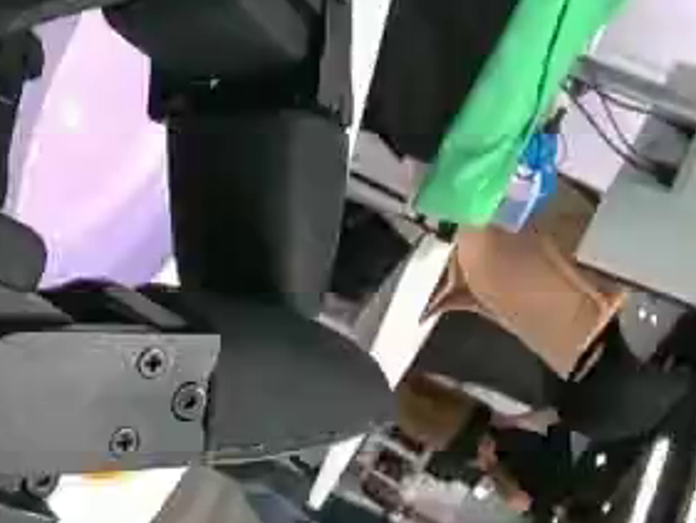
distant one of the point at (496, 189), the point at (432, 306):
The point at (432, 306).
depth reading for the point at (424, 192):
102 cm.
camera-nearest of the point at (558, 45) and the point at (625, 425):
The point at (558, 45).
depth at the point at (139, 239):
44 cm.
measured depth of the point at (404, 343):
146 cm.
